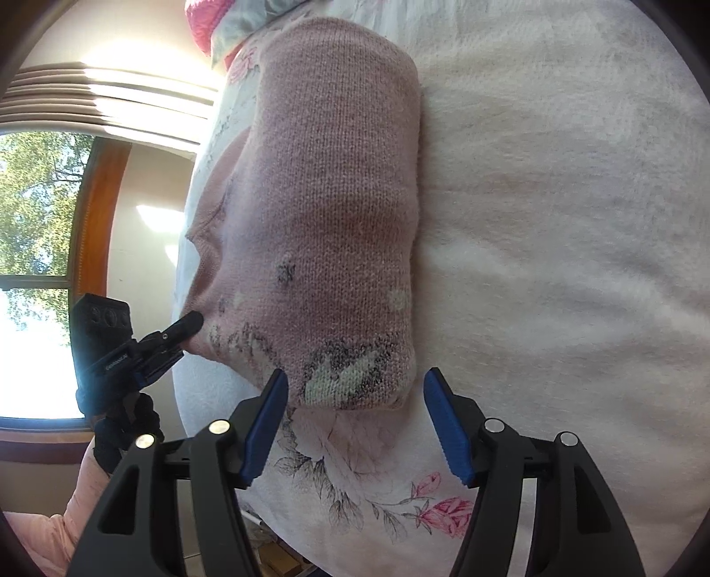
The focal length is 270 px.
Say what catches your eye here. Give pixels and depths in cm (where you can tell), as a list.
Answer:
- window [36, 222]
- sweater [329, 213]: 13.3 cm

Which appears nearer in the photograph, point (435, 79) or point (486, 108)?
point (486, 108)

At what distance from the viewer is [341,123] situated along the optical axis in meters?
0.126

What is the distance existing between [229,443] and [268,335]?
0.309 ft

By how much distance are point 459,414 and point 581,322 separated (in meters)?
0.078

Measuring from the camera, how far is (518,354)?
11.9cm

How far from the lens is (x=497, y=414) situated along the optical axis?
123 millimetres

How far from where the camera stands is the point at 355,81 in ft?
0.395

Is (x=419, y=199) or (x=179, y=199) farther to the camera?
(x=179, y=199)

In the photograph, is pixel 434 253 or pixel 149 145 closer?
pixel 434 253

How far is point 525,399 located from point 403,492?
11.1 cm

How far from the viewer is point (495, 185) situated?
0.421 feet

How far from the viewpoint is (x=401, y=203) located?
0.456 ft

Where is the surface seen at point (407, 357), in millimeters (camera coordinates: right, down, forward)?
(29, 31, 145)

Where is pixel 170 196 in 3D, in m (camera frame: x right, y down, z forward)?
(-0.801, -0.458, 0.920)

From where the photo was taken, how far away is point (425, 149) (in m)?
0.160

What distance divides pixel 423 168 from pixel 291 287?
0.115m

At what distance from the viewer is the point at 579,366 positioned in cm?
9.5
